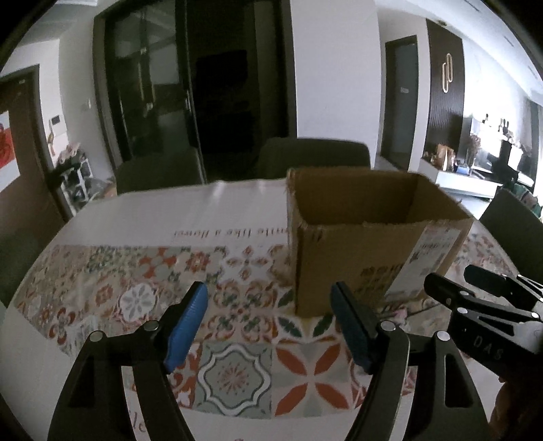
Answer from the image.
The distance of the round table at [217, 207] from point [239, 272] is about twenty-three centimetres.
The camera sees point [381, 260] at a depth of nineteen centimetres.
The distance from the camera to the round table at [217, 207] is fifty-two centimetres.
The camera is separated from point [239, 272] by thirty-four centimetres.
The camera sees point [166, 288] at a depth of thirty-one centimetres.
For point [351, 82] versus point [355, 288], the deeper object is point [351, 82].
